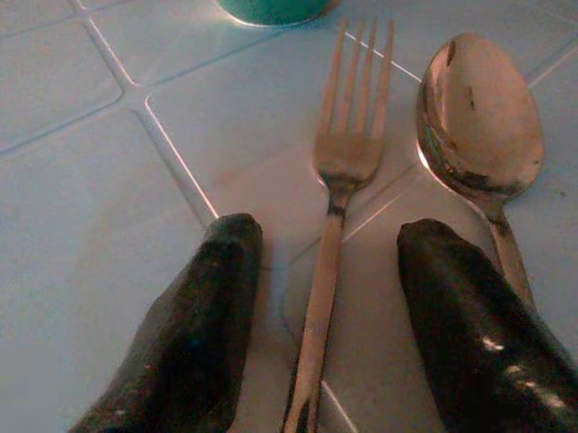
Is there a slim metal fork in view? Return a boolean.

True

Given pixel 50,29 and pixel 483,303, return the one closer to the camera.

pixel 483,303

